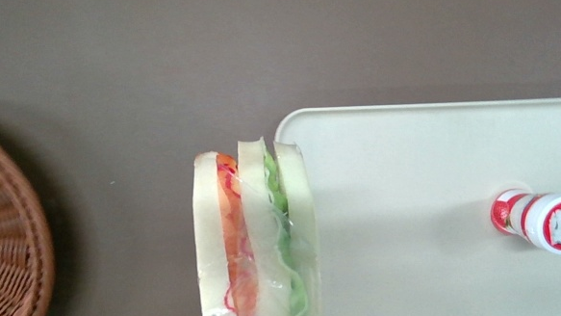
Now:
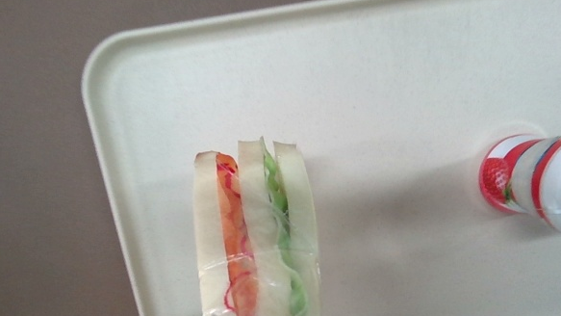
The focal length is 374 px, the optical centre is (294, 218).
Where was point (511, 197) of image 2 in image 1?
[509, 224]
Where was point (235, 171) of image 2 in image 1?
moved
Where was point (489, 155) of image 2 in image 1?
[498, 199]
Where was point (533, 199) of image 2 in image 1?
[521, 226]
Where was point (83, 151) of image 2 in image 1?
hidden
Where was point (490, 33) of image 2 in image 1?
[505, 130]
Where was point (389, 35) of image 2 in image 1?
[449, 124]
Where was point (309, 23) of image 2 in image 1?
[405, 112]
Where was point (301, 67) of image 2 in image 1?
[397, 136]
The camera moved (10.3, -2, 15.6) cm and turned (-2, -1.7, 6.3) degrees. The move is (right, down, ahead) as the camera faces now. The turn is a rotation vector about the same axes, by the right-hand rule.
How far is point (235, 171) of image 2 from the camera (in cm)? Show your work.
Match in image 1: it moved, so can't triangulate
Estimated depth ≈ 14.3 cm
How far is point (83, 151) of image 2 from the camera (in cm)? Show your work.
Match in image 1: hidden, so can't triangulate
Estimated depth ≈ 23.3 cm
